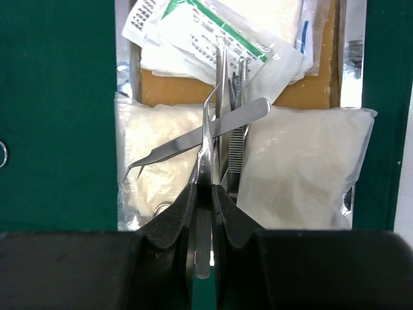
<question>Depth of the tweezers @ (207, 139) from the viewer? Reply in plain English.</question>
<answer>Roughly 138 mm from the viewpoint.</answer>
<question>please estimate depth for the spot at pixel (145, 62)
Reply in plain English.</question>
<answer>Somewhere near 209 mm.</answer>
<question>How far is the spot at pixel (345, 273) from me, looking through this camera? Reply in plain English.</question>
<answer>Looks like 30 mm.</answer>
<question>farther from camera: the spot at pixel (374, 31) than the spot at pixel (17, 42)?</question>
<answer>no</answer>
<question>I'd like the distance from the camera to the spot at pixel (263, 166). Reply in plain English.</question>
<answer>Somewhere near 179 mm.</answer>
